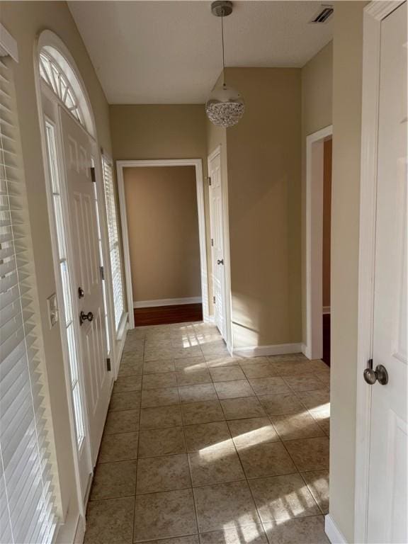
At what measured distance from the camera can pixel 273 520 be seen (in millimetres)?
1772

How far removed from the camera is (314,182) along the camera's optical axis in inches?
130

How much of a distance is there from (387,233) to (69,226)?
1514 millimetres

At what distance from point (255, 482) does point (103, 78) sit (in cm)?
352

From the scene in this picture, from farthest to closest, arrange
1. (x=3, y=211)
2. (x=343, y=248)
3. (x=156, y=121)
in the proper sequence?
(x=156, y=121) > (x=343, y=248) > (x=3, y=211)

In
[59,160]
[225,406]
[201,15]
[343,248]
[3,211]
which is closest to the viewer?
[3,211]

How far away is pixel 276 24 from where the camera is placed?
2500 mm

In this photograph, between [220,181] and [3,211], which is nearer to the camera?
[3,211]

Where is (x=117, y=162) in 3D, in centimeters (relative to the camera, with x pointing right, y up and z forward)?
(-104, 132, 434)

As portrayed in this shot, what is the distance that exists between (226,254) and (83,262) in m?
1.72

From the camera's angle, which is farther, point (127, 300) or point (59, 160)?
point (127, 300)

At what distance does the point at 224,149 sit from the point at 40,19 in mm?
2070

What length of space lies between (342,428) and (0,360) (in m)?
1.34

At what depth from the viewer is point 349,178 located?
1.36m

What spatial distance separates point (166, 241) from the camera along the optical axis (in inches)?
230

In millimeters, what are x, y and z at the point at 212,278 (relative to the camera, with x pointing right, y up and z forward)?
(108, -89, 4770)

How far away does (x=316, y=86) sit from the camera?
10.1 ft

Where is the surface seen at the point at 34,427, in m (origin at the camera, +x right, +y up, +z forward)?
(-0.59, -0.54, 1.26)

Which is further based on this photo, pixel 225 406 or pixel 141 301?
pixel 141 301

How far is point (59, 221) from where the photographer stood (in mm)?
1848

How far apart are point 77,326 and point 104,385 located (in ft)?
3.10

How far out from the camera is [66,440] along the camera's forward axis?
5.29 feet

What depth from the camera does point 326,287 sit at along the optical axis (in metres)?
5.16
